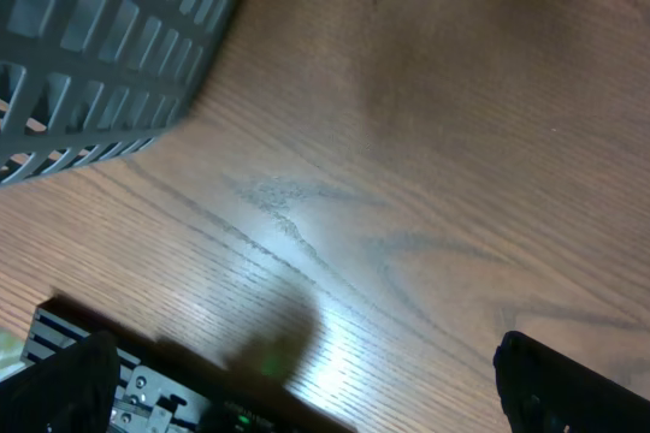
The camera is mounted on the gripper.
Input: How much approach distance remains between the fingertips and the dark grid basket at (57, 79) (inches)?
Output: Around 3.6 in to go.
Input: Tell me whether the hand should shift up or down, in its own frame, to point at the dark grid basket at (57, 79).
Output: It's up in the gripper's frame.
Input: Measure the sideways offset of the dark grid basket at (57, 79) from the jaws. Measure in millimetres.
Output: Around 97 mm left.
